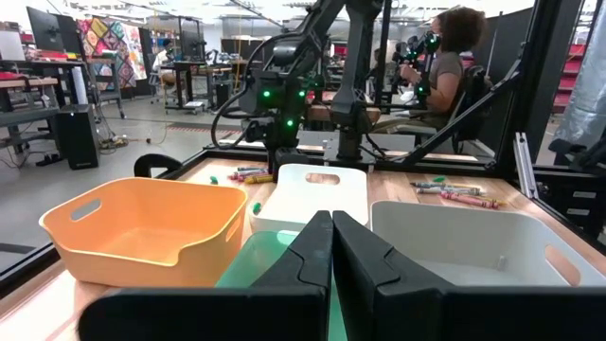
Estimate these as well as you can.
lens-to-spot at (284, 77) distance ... 53.9cm.
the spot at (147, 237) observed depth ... 43.7cm.
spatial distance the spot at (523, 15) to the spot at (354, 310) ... 424.3cm.
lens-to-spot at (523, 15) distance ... 321.1cm.
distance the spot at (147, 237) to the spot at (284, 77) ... 33.8cm.
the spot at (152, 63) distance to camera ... 524.1cm.
